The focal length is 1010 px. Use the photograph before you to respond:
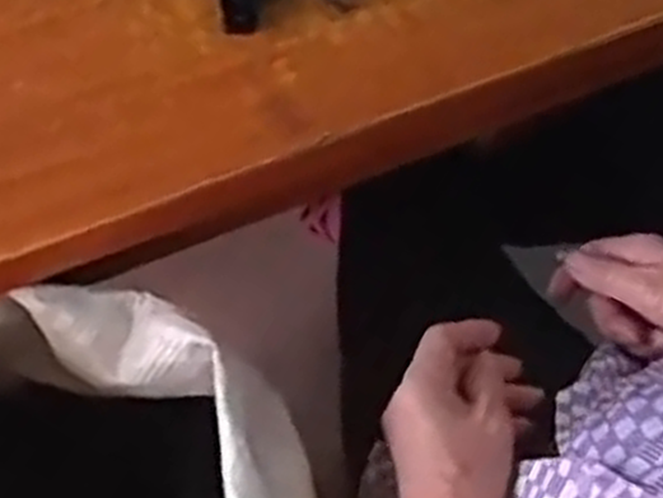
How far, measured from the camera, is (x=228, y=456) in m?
0.510

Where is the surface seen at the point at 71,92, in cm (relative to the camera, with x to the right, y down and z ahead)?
(-14.9, -9.2, 60.6)

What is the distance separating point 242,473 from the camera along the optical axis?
0.506m

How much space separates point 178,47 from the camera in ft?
1.987

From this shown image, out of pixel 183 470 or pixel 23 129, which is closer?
pixel 23 129

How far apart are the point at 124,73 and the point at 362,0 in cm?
14.6

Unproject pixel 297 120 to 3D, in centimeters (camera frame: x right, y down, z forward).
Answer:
(-1.9, -7.4, 58.3)

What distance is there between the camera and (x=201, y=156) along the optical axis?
0.579 meters

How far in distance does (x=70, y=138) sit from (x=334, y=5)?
0.168m

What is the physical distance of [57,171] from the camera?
580 millimetres

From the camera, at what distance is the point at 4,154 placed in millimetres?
587

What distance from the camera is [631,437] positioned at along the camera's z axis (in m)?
0.436

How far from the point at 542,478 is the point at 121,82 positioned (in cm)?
32.7

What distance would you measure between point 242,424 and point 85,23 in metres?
0.266

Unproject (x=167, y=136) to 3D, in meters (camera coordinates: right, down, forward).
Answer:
(-0.092, -0.064, 0.586)

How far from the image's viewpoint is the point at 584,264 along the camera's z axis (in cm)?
59.3

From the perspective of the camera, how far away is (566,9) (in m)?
0.611

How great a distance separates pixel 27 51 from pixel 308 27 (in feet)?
0.547

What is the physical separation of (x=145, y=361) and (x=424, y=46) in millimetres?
240
